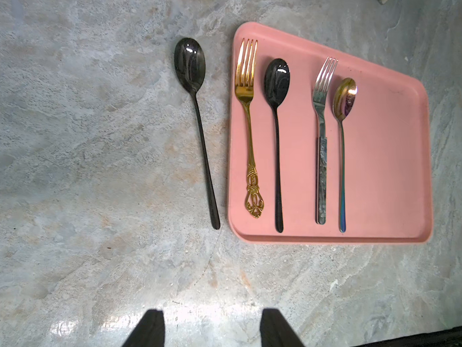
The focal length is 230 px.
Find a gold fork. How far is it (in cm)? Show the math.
Pixel: (244, 77)
Opposite edges: (245, 39), (251, 215)
Span in the image = sqrt((251 - 245)^2 + (215 - 39)^2) = 176 px
Physical span: about 21.8 cm
Distance from the camera = focal length * physical span / span in the image = 230 * 21.8 / 176 = 28.5 cm
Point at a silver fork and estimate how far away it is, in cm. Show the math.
Pixel: (320, 91)
Opposite edges: (316, 195), (326, 58)
Span in the image = sqrt((326 - 316)^2 + (195 - 58)^2) = 137 px
Physical span: about 19.4 cm
Distance from the camera = focal length * physical span / span in the image = 230 * 19.4 / 137 = 32.6 cm
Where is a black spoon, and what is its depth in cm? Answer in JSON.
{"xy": [188, 53], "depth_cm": 25.9}
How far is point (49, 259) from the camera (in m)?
0.221
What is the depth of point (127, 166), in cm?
25.0
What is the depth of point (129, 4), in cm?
26.3
